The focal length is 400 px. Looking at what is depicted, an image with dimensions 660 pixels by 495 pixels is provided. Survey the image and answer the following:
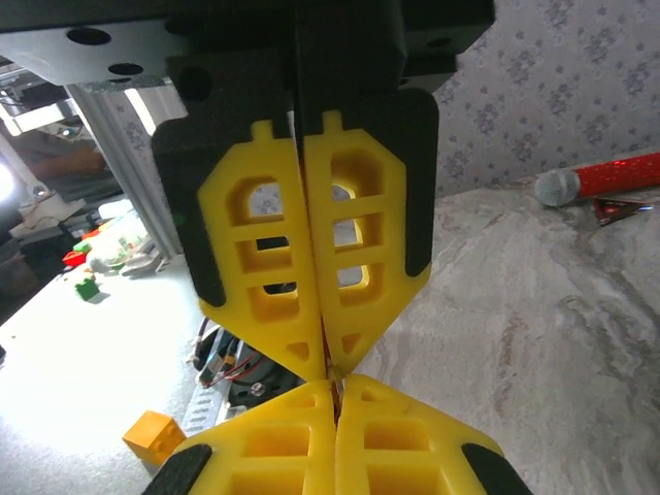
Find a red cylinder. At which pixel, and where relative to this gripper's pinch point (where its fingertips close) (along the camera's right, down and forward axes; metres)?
(619, 170), offset (0.372, -0.136, 0.423)

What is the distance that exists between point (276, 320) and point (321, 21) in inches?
2.37

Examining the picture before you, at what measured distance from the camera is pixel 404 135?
0.253 ft

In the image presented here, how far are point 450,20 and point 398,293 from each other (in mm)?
64

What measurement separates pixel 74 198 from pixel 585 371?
130.9 cm

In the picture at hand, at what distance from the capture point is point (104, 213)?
0.978m

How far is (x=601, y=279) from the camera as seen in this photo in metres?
0.411

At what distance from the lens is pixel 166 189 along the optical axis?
2.85 inches

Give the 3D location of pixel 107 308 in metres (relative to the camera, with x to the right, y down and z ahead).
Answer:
(-0.375, 0.102, 0.670)

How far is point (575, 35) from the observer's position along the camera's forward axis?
0.599m

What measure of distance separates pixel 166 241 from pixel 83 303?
0.179m

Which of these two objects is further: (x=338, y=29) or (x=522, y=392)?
(x=522, y=392)

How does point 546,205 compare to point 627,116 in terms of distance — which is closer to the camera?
point 546,205

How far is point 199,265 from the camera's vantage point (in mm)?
80

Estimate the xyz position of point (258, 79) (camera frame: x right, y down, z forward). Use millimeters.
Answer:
(-13, -30, 71)

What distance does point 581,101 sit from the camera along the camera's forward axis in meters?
0.644

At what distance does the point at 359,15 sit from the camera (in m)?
0.069

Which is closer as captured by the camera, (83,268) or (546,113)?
(546,113)
